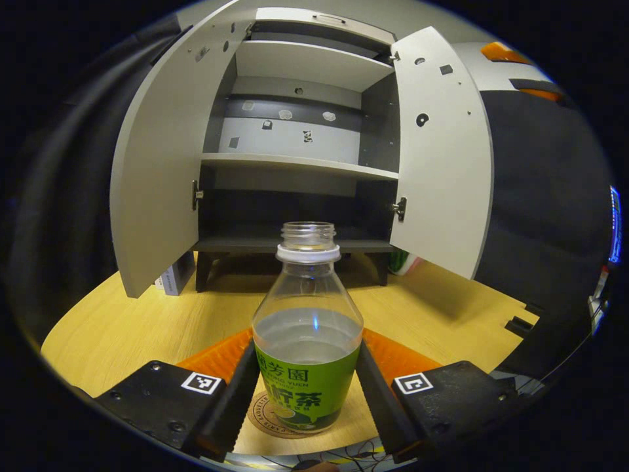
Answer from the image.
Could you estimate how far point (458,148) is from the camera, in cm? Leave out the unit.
28.3
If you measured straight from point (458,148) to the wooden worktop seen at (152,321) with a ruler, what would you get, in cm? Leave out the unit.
67.4
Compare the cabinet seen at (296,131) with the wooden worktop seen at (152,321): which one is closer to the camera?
wooden worktop
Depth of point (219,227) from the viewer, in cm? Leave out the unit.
51.4
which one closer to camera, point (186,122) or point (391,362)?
point (391,362)
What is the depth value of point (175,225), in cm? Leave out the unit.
25.6
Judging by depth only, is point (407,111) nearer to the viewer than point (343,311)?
No.
